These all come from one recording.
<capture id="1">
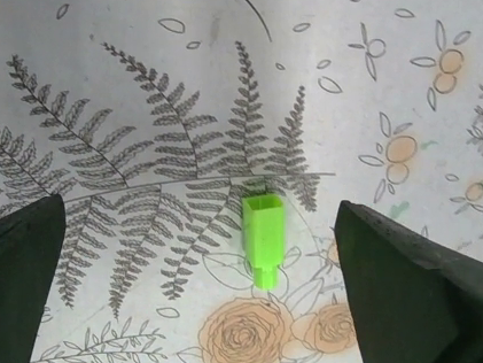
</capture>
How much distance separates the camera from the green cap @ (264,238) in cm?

17.9 centimetres

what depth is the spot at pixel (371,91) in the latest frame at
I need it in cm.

18.1 centimetres

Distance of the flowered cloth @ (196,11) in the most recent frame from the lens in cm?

15.4 centimetres

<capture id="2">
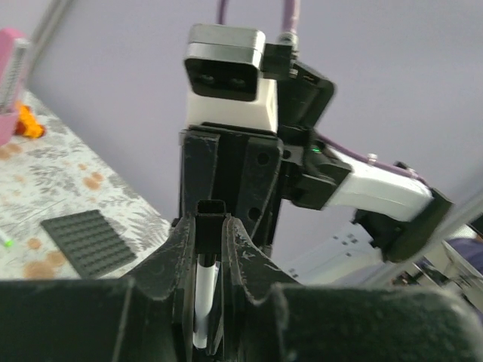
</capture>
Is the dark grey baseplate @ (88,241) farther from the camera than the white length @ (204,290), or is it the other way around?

The dark grey baseplate

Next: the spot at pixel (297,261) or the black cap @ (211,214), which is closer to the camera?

The black cap @ (211,214)

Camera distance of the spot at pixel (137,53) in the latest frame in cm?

77.6 centimetres

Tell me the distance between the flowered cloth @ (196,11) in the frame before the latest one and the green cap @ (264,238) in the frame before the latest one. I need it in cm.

8.2 centimetres

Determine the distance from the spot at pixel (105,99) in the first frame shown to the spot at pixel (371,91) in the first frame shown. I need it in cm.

9.5 centimetres

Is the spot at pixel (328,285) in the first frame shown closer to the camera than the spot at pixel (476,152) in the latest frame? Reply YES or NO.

YES

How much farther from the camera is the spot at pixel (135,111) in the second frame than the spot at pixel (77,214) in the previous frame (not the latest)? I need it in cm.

63.9 centimetres

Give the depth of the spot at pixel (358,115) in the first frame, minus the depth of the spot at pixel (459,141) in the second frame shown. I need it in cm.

-54.6 centimetres

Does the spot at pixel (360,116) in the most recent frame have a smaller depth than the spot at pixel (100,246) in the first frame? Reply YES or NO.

NO

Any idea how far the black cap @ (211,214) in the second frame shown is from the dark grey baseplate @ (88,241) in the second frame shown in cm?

48.4 centimetres

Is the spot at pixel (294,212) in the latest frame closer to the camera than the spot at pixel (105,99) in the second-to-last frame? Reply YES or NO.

NO

